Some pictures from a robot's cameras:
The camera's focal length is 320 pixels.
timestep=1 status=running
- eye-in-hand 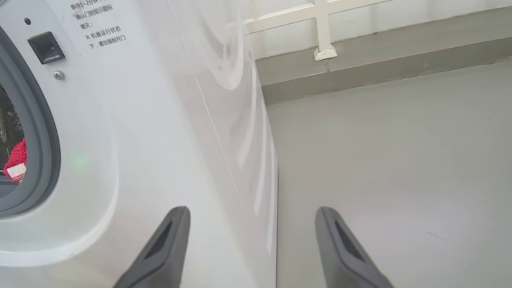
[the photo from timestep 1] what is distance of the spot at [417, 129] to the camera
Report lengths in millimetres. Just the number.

747

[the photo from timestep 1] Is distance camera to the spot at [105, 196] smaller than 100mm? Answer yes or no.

no

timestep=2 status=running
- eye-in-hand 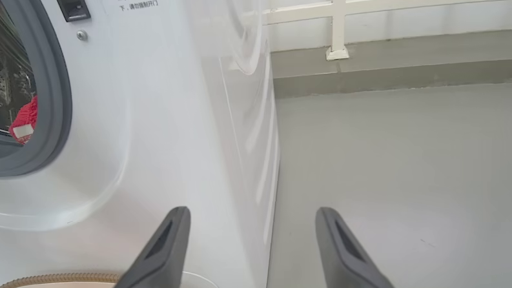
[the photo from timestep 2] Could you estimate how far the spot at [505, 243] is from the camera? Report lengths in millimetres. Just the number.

511

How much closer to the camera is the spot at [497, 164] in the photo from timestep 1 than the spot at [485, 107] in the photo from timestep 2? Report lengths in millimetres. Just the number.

193

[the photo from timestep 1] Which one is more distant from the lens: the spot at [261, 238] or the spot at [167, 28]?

spot at [261, 238]

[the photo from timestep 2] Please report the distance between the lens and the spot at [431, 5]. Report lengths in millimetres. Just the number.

883

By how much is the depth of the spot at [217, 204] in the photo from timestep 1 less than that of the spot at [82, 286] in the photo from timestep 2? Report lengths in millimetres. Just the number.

114

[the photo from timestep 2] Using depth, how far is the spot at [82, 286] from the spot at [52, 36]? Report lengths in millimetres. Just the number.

340

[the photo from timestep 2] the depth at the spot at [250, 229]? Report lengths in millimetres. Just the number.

361

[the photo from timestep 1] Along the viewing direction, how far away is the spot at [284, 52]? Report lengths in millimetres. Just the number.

1055

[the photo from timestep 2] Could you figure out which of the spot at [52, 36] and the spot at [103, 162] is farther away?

spot at [103, 162]

